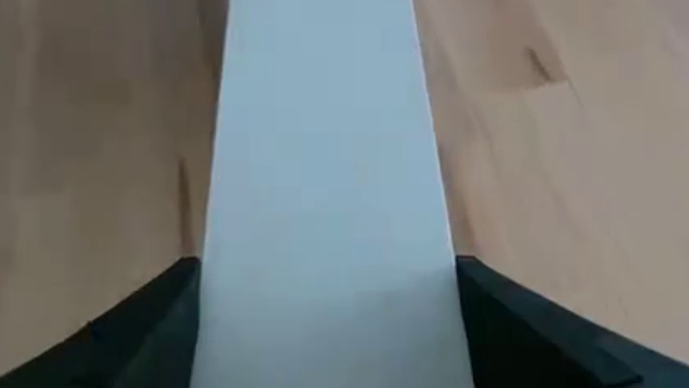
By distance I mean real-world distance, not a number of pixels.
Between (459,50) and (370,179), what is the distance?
0.135m

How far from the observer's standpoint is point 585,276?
0.186 metres

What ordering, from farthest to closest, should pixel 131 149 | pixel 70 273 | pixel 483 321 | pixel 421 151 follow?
pixel 131 149 > pixel 70 273 > pixel 421 151 > pixel 483 321

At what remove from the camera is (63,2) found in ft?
0.768

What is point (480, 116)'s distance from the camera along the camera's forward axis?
214 mm

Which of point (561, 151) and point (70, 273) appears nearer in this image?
point (70, 273)

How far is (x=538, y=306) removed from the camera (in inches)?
3.45

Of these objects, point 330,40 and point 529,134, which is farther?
point 529,134

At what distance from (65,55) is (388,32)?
6.19 inches

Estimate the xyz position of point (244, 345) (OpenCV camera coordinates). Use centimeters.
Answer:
(-1.7, 2.6, 9.1)

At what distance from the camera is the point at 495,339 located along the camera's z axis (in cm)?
8.6

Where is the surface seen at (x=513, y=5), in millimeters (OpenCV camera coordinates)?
(72, -82, 242)

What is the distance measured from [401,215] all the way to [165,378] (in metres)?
0.056

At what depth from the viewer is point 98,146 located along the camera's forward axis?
199 mm

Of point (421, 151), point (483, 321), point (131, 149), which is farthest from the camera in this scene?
point (131, 149)

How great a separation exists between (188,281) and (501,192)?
0.454 feet

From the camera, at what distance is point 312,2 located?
0.142 m

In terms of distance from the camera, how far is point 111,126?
20.4 centimetres

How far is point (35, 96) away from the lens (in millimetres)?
209

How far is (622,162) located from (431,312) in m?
0.142

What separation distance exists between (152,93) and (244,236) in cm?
13.4

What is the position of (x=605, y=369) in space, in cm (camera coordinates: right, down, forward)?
(3.1, 2.1, 6.7)

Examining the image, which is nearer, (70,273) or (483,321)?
(483,321)
